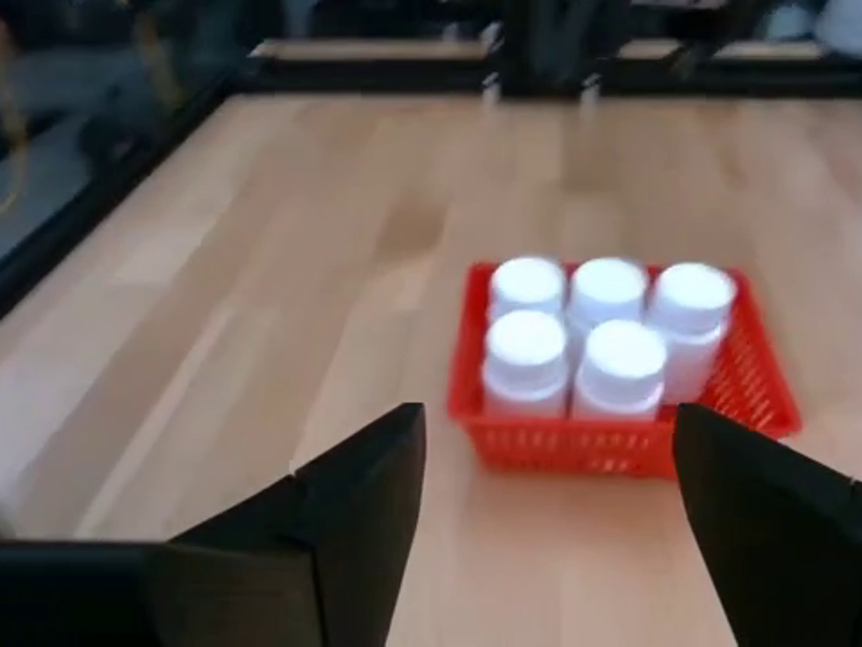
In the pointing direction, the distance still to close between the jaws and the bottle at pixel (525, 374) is 13 centimetres.
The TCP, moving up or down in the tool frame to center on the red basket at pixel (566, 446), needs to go 8 centimetres down.
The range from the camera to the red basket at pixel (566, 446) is 26 centimetres.
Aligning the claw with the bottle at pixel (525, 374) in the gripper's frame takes 1 centimetre to the right and 5 centimetres down.
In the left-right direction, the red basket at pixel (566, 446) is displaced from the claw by 3 centimetres to the right.
